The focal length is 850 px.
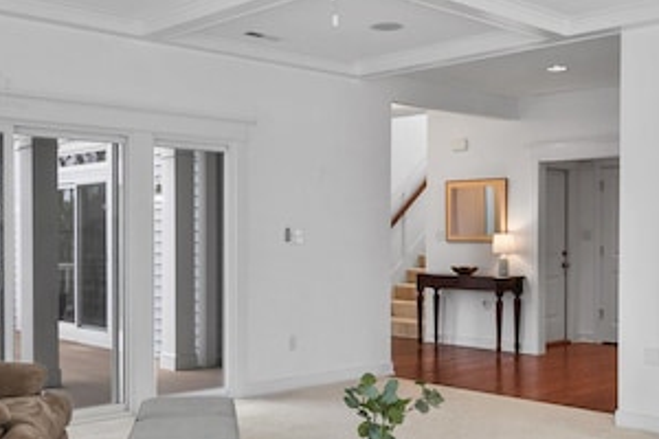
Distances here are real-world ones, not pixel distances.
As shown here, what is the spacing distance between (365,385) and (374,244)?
5.00 metres

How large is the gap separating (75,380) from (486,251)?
493cm

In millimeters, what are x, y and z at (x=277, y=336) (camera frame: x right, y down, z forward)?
(-406, 933, 6702)

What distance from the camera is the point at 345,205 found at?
7.18 m

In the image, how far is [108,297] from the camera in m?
5.94

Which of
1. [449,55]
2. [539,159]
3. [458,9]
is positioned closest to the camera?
[458,9]

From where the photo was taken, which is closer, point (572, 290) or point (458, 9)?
point (458, 9)

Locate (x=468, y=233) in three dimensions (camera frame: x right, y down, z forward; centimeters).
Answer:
(153, 16, 928)

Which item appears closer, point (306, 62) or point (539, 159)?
point (306, 62)

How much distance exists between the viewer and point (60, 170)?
572 cm

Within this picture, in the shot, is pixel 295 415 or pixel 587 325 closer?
pixel 295 415

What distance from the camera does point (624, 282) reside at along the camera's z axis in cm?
546

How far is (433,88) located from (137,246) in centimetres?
324

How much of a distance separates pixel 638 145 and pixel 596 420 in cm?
183

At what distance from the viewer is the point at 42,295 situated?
222 inches

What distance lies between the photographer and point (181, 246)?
6648 millimetres

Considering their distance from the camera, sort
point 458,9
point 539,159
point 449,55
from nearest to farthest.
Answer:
point 458,9 < point 449,55 < point 539,159

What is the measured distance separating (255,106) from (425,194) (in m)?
4.89

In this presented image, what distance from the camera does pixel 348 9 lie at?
5.34m

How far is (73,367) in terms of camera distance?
19.0 ft

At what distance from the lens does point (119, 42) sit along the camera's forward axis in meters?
5.74

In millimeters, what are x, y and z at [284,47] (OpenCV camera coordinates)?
(-334, -1286, 6385)

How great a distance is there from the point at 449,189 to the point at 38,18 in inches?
209
